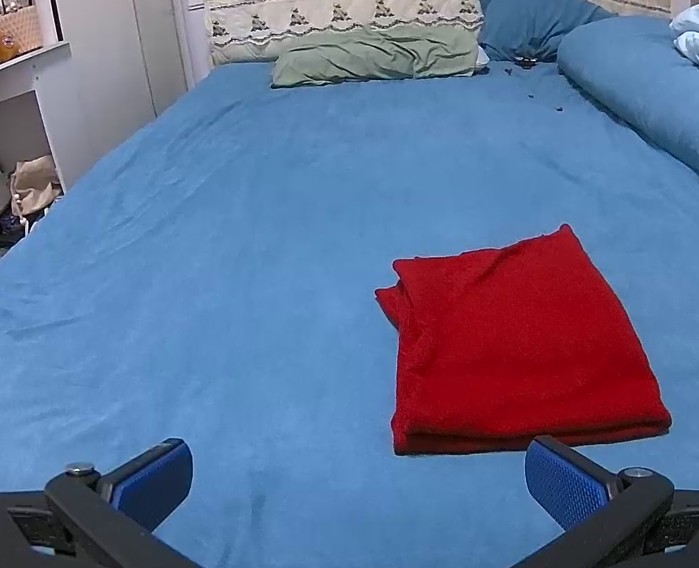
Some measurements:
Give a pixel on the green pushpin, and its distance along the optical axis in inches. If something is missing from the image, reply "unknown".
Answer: unknown
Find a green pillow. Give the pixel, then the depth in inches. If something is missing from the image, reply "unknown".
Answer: [378, 55], 56.9 inches
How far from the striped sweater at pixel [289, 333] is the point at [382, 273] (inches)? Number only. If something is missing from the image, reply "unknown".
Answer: unknown
